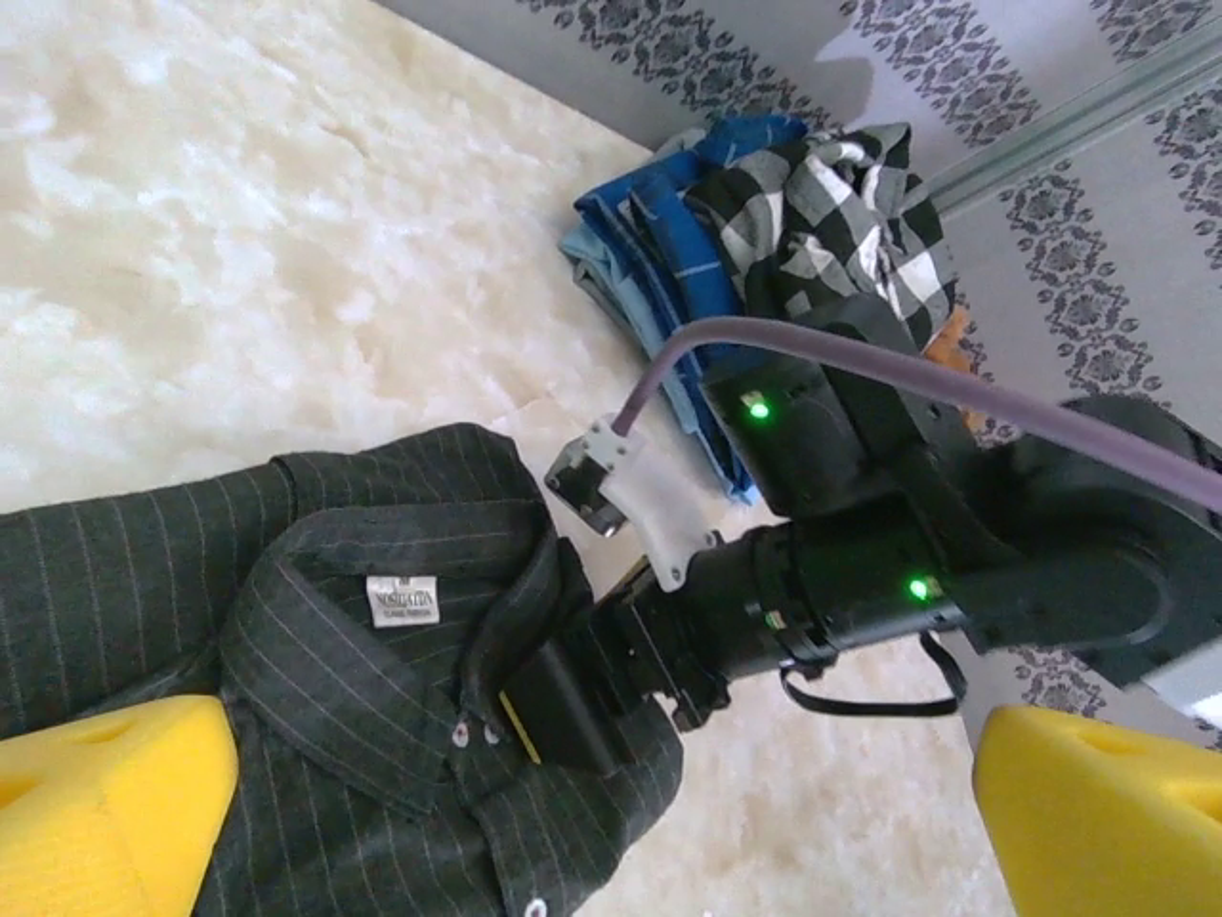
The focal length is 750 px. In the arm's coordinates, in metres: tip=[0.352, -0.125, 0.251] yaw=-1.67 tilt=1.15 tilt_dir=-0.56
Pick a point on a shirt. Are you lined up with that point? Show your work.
Shirt: at (346, 669)
Spot straight below the gripper: (91, 815)
Error right in the image ≈ 0.055 m
Error up in the image ≈ 0.049 m
Image right, in the arm's axes = (cos(yaw), sin(yaw)) = (cos(-1.67), sin(-1.67)) = (-0.099, -0.995)
Image up, in the arm's axes = (-sin(yaw), cos(yaw)) = (0.995, -0.099)
Move = error right · image right + error up · image up = 0.055 · (-0.099, -0.995) + 0.049 · (0.995, -0.099) = (0.043, -0.060) m
Target = tip + move = (0.352, -0.125) + (0.043, -0.060) = (0.395, -0.185) m
Distance to move = √(0.043² + (-0.060)²) = 0.074 m
Lined up (within 0.02 m)? 0.074 ≥ 0.02, so no
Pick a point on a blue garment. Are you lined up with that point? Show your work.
Blue garment: at (638, 230)
Spot straight below the gripper: (91, 815)
Error right in the image ≈ 0.188 m
Error up in the image ≈ 0.344 m
Image right, in the arm's axes = (cos(yaw), sin(yaw)) = (cos(-1.67), sin(-1.67)) = (-0.099, -0.995)
Image up, in the arm's axes = (-sin(yaw), cos(yaw)) = (0.995, -0.099)
Move = error right · image right + error up · image up = 0.188 · (-0.099, -0.995) + 0.344 · (0.995, -0.099) = (0.324, -0.221) m
Target = tip + move = (0.352, -0.125) + (0.324, -0.221) = (0.676, -0.346) m
Distance to move = √(0.324² + (-0.221)²) = 0.392 m
Lined up (within 0.02 m)? 0.392 ≥ 0.02, so no
